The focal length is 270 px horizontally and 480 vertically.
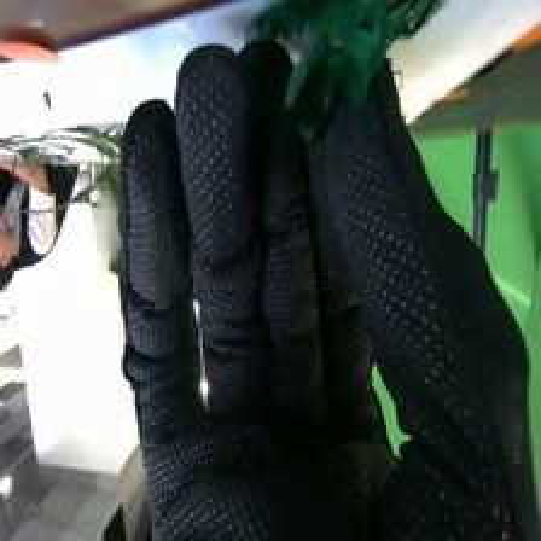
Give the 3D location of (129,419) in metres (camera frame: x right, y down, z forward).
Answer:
(-1.600, 0.942, 3.015)

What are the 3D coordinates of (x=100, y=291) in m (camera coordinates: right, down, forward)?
(-1.814, 0.132, 2.844)

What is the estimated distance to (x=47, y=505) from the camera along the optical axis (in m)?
2.999

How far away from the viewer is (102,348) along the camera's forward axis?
292.2cm

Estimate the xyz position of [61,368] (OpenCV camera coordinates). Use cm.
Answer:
(-234.7, 62.3, 299.9)

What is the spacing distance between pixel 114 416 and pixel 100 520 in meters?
0.606

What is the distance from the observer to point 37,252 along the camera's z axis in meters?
1.920

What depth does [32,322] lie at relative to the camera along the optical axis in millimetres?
2989

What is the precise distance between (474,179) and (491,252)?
91.4 centimetres

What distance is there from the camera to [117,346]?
291.8 cm

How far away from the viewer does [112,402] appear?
9.808ft

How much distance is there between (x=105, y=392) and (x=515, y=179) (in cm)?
354.5

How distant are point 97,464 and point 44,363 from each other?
86.8cm

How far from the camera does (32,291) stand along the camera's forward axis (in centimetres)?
294.5

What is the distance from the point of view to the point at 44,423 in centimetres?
311.4

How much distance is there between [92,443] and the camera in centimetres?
305.8

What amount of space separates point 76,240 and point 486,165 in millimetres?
3354

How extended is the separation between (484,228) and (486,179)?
4.8 centimetres
